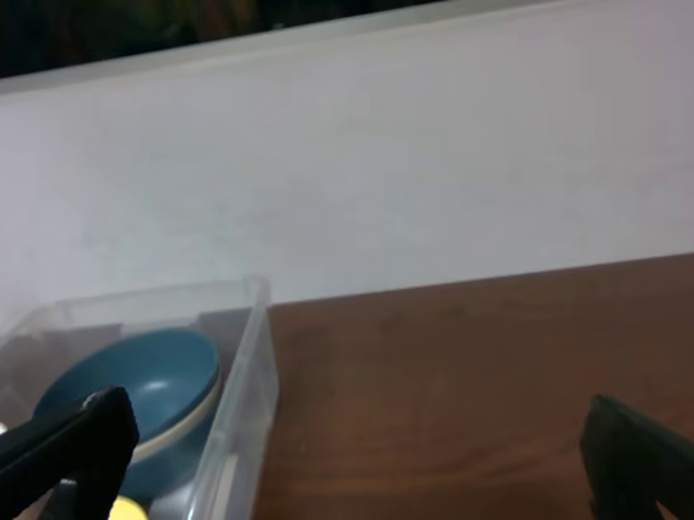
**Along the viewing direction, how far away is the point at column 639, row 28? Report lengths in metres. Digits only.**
0.548

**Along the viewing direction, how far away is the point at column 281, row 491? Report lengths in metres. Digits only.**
0.417

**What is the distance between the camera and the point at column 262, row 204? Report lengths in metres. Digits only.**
0.665

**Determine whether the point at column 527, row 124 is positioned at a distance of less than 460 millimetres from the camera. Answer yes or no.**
No.

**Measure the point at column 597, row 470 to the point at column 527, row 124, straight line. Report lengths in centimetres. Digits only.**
58.8

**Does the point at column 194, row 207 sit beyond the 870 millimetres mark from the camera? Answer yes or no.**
No.

